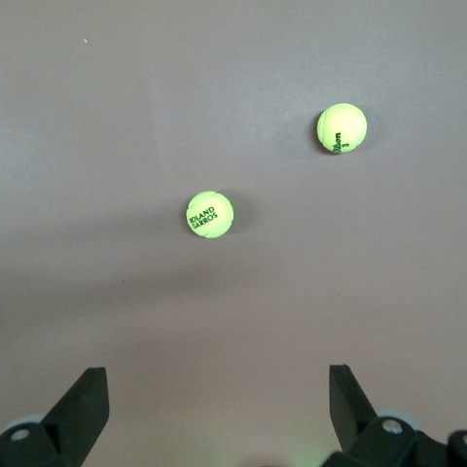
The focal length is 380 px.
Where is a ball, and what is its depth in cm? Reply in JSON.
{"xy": [341, 125], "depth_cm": 50.6}
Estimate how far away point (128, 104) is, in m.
0.55
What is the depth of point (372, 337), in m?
0.64
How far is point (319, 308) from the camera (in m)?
0.62
